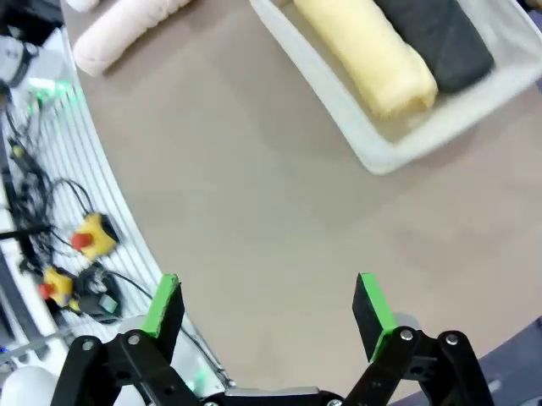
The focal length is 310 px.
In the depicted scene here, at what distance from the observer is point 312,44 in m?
0.344

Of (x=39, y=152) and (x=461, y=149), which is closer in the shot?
(x=461, y=149)

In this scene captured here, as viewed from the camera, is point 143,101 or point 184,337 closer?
point 143,101

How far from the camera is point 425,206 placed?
33.0 cm

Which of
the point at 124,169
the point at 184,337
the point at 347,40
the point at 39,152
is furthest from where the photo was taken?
the point at 39,152

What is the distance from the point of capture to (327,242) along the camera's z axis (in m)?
0.364

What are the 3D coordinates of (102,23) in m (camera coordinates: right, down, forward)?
(-0.256, -0.280, 0.351)

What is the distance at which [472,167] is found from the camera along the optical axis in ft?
1.022

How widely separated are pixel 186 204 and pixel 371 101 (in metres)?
0.270

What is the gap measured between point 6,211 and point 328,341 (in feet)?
3.188

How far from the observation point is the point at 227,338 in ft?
1.334

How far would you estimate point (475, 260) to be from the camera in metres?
0.316

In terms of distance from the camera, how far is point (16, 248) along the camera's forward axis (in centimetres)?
68.8

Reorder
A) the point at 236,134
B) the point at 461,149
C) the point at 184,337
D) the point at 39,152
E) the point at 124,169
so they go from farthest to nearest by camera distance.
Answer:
the point at 39,152 > the point at 184,337 > the point at 124,169 > the point at 236,134 > the point at 461,149

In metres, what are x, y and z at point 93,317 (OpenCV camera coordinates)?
(-0.437, 0.267, 0.630)

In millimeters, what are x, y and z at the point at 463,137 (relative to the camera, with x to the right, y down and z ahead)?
(230, -86, 312)

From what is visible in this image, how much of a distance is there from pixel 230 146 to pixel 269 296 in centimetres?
20.0

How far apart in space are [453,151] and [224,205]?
11.61 inches

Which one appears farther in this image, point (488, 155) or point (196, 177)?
point (196, 177)

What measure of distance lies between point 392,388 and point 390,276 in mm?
297

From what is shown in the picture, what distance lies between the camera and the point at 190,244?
1.351 feet

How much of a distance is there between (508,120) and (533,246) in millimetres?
166

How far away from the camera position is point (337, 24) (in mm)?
278
